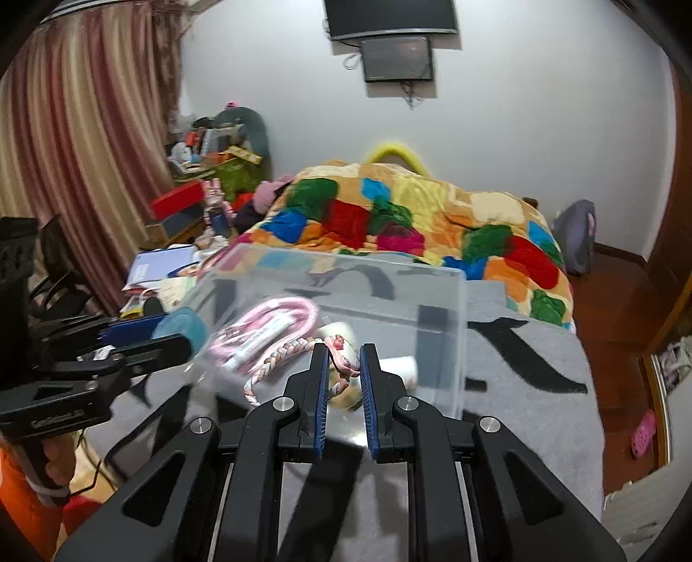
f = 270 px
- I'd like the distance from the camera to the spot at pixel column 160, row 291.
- 28.1in
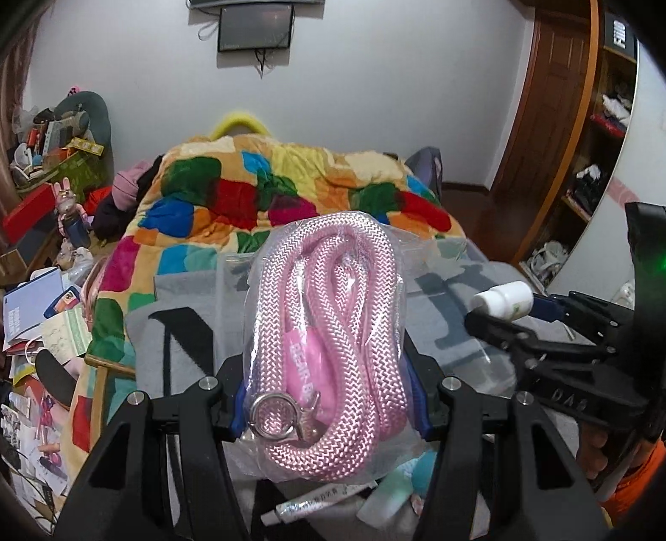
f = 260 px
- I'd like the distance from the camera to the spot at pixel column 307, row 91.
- 50.5in
